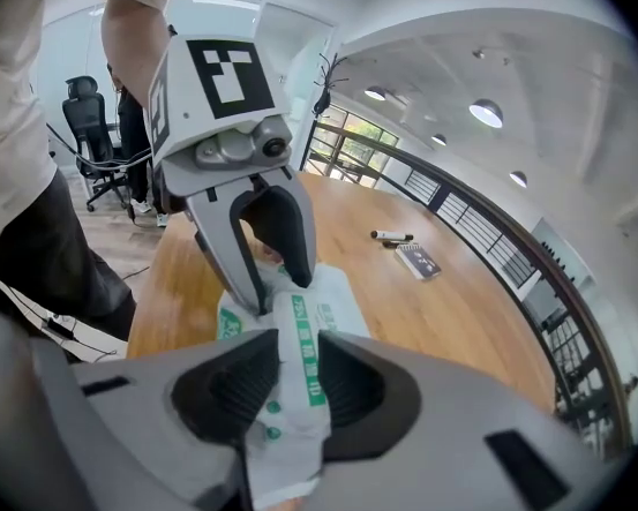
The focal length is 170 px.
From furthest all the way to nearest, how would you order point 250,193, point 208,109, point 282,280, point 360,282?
point 360,282, point 282,280, point 250,193, point 208,109

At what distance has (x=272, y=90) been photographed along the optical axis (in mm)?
93

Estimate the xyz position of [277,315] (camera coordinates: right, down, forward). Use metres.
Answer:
(-0.032, 0.047, 0.130)

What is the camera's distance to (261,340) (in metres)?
0.088

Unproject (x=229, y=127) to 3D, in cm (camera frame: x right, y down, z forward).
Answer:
(-5.2, -7.7, 8.1)

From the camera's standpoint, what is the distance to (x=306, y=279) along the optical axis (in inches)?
6.32

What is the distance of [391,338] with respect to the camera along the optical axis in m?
0.200

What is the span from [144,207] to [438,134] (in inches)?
271.85

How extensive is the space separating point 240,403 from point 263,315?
66 millimetres

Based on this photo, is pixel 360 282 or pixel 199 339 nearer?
pixel 199 339

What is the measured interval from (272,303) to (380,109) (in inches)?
235.71

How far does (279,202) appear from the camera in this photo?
15.0cm

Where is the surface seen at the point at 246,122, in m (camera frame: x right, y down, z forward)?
(-0.044, -0.084, 0.087)

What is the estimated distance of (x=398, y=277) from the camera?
0.977ft

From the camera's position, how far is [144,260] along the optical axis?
0.900 m

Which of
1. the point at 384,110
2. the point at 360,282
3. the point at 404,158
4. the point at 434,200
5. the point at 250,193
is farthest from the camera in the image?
the point at 384,110

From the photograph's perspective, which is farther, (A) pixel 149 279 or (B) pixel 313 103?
(B) pixel 313 103

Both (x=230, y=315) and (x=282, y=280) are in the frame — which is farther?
(x=282, y=280)

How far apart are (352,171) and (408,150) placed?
2391 millimetres

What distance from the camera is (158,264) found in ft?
0.504

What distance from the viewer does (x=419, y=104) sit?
328.7cm

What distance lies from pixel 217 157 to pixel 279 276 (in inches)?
4.50

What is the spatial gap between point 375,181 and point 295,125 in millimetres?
5209
